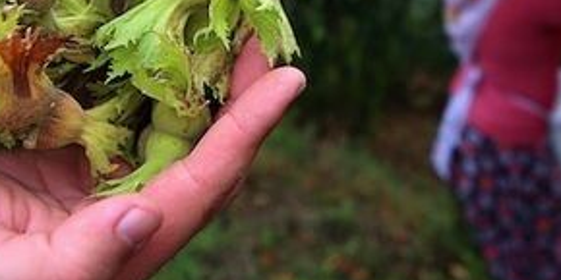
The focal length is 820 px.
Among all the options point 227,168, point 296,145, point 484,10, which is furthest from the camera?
point 296,145

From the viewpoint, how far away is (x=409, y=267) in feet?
11.7

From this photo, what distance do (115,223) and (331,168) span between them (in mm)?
3377

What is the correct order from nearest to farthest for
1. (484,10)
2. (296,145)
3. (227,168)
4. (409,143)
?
(227,168) → (484,10) → (296,145) → (409,143)

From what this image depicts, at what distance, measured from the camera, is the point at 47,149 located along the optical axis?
1052 millimetres

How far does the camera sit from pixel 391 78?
455cm

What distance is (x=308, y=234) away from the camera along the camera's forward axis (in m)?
3.58

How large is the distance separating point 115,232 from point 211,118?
28cm

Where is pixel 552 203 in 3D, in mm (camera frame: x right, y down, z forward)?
(1248, 292, 3714)

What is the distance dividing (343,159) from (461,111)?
0.78 meters

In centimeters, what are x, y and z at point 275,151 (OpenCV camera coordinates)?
(-2, 6, 425)

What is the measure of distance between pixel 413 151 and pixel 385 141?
0.69 ft

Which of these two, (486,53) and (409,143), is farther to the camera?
(409,143)

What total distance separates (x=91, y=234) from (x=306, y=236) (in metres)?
2.82

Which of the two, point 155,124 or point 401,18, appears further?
point 401,18

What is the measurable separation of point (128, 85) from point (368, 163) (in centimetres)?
337

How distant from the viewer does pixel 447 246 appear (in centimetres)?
384

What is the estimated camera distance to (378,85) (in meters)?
3.90

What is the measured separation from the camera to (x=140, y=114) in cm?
109

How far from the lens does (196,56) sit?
101cm

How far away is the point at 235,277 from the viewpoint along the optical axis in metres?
3.28

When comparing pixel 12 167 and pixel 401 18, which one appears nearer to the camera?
pixel 12 167

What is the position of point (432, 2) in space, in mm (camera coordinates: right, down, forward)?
(832, -751, 4407)
